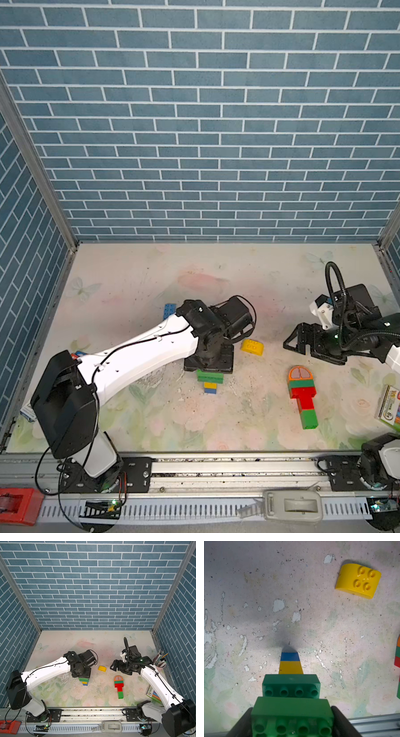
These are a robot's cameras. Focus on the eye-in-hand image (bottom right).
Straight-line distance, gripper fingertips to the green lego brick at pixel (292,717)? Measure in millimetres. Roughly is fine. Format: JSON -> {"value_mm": 27}
